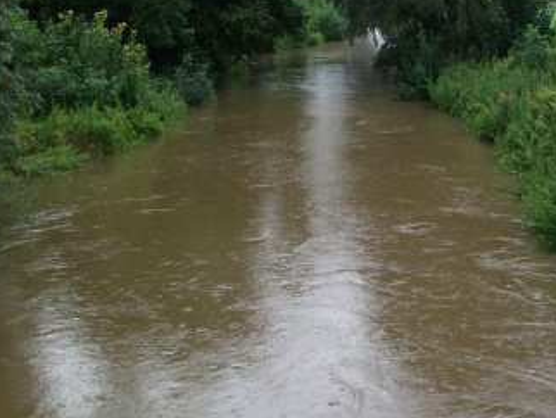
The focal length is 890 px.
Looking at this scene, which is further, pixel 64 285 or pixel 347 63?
pixel 347 63

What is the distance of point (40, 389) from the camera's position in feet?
23.1

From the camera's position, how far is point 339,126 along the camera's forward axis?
20951 millimetres

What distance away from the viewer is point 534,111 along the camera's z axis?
16563mm

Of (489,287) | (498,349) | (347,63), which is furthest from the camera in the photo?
(347,63)

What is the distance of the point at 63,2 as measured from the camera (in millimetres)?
24456

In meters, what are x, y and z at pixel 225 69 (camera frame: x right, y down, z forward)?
(-1.81, -4.83, 31.09)

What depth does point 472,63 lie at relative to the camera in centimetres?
2459

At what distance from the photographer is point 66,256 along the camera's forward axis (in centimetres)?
1073

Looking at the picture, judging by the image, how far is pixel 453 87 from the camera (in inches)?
898

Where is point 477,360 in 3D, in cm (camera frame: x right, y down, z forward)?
(166, 126, 733)

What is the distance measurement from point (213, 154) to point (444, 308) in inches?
382

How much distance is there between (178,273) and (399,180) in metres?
5.73

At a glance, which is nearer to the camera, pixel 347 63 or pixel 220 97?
pixel 220 97

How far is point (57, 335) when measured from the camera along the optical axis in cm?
818

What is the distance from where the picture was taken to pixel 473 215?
39.7 ft

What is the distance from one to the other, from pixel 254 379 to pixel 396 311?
1.96 metres

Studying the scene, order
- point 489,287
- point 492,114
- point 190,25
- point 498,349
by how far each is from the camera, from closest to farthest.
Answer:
point 498,349
point 489,287
point 492,114
point 190,25

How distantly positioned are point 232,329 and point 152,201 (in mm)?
5665

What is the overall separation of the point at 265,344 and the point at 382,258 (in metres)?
2.83

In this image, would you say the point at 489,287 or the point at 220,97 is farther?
the point at 220,97

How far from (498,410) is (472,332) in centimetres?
155

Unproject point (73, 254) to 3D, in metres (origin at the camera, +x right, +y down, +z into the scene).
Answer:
(-2.44, 0.55, 10.80)
